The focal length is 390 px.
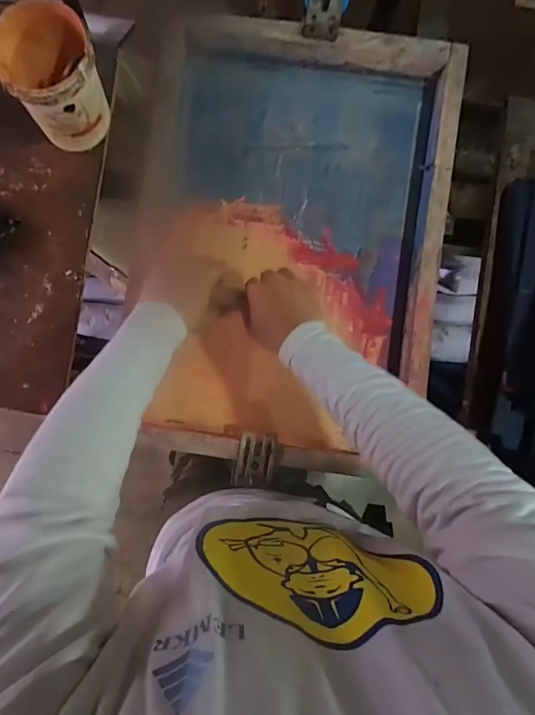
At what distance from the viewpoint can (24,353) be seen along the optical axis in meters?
0.592

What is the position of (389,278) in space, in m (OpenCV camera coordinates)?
(0.184, -0.115, 0.651)

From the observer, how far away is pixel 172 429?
1.822ft

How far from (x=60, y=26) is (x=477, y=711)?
2.824ft

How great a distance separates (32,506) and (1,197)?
542mm

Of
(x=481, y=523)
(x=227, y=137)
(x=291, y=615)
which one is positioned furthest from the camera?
(x=227, y=137)

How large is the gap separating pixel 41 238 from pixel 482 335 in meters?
0.697

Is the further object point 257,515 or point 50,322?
point 50,322

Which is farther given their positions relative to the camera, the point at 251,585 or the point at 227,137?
the point at 227,137

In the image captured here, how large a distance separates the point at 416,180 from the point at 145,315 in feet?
1.614

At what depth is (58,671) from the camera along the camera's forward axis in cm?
18.3

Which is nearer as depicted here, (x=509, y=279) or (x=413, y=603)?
(x=413, y=603)

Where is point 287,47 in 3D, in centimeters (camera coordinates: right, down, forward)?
(2.5, -47.3, 68.3)

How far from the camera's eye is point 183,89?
669 millimetres

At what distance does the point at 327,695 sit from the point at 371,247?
0.597 meters

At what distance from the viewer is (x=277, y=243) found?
25.51 inches

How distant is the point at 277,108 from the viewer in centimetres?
69.3

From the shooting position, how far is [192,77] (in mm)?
678

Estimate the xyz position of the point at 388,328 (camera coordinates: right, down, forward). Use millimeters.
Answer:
(182, -38, 638)

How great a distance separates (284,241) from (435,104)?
32.2cm

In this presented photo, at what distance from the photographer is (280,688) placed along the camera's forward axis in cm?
18.4

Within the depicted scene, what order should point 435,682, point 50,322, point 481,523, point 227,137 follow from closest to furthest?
1. point 435,682
2. point 481,523
3. point 50,322
4. point 227,137

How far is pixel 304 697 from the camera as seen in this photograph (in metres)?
0.182
